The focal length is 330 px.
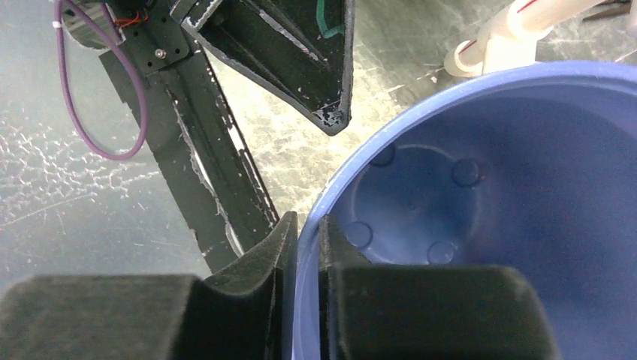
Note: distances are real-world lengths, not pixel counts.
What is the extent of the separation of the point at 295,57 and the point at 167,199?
14.69 inches

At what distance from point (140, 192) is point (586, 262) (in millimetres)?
480

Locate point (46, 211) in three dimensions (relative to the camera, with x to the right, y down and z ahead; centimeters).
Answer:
(-39.0, 4.6, 45.1)

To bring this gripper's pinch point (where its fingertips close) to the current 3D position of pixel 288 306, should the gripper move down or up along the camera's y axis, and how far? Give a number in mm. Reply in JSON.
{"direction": "down", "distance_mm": 23}

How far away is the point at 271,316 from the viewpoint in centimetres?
7.6

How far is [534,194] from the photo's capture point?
0.219 m

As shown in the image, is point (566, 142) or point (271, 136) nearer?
point (566, 142)

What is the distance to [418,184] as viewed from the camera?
268 mm

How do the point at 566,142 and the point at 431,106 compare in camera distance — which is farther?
the point at 566,142

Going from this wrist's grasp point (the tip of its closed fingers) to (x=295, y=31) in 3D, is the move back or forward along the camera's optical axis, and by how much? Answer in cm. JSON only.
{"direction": "back", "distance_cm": 2.0}

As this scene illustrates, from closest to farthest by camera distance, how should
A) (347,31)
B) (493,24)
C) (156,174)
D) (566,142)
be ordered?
1. (347,31)
2. (566,142)
3. (493,24)
4. (156,174)

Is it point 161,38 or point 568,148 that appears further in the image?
point 161,38

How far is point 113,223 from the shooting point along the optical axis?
450 millimetres

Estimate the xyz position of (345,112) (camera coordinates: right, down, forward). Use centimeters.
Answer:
(1.0, -3.1, 15.4)

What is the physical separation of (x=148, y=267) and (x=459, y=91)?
1.555ft

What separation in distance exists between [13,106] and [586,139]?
24.41 inches

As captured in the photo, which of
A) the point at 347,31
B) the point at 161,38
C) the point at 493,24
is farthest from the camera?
the point at 161,38

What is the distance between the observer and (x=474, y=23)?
1.308 feet

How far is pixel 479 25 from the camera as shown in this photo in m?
0.399

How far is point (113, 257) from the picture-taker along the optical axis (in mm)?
457

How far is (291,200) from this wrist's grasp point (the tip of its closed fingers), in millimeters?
293

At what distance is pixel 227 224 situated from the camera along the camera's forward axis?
44.2 cm

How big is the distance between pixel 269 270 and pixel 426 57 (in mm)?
396

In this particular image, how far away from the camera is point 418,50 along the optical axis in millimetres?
406

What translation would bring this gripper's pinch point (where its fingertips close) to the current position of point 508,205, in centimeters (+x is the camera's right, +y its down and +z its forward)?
(14.0, 0.1, 8.7)

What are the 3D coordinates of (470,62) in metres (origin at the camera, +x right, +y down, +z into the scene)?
(0.157, -0.124, 0.347)

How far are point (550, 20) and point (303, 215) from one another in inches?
12.94
